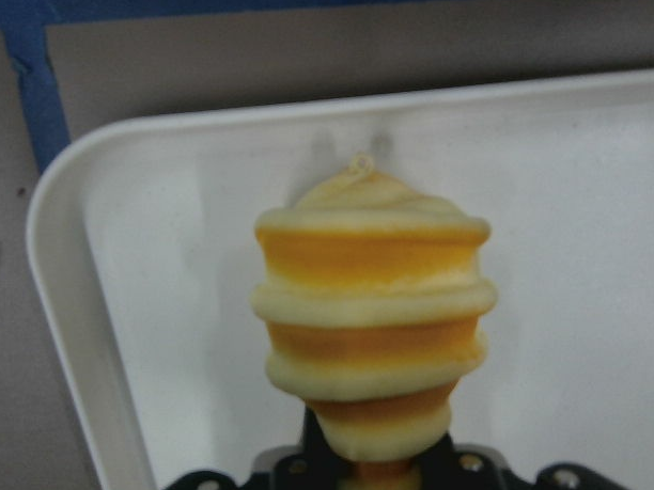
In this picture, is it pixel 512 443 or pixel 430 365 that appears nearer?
pixel 430 365

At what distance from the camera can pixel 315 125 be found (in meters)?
0.133

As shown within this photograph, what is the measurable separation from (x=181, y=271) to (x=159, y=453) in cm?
6.6

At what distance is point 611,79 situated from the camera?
0.128 meters

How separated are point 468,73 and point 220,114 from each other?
0.067 metres

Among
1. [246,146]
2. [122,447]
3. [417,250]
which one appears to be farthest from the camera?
[122,447]

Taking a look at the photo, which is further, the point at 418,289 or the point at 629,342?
the point at 629,342

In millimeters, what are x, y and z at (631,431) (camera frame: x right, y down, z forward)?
(111, 68, 179)

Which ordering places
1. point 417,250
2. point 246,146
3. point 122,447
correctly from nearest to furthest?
1. point 417,250
2. point 246,146
3. point 122,447

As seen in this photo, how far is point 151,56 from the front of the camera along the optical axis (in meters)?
0.126

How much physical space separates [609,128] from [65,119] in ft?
0.489

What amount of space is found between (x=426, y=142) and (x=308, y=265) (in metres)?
0.052

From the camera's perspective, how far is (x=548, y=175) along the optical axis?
0.473 feet

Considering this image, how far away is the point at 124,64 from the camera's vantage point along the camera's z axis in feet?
0.415

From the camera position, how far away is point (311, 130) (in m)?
0.133

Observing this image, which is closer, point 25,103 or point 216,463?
point 25,103

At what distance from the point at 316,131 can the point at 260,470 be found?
0.087 m

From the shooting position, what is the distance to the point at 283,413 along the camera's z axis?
0.164m

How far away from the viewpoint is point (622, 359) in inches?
6.61

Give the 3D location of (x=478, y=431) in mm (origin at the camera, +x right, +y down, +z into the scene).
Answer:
(53, 66, 173)

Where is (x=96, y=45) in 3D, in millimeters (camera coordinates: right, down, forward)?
(-58, -50, 125)

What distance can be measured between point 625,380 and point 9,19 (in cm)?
21.4

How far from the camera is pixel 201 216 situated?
139mm
